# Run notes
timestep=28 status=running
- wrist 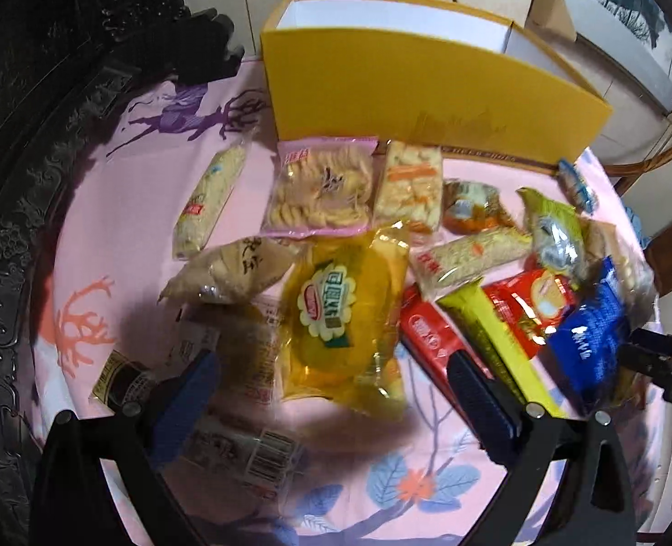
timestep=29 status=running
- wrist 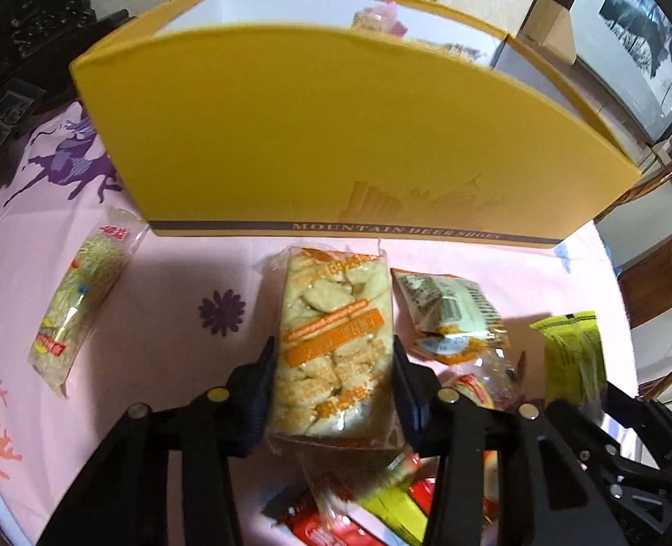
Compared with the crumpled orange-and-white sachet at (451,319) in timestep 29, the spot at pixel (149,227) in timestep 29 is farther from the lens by 30 mm.
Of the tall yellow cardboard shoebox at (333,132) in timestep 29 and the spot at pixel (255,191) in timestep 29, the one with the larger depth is the spot at pixel (255,191) in timestep 29.
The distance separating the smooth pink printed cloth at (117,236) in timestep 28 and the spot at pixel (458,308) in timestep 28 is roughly 293 mm.
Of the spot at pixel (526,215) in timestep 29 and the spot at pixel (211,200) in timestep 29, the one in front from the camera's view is the spot at pixel (211,200) in timestep 29.
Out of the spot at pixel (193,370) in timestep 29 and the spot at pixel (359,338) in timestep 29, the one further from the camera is the spot at pixel (193,370) in timestep 29.
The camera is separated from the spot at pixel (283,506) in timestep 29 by 102 mm.
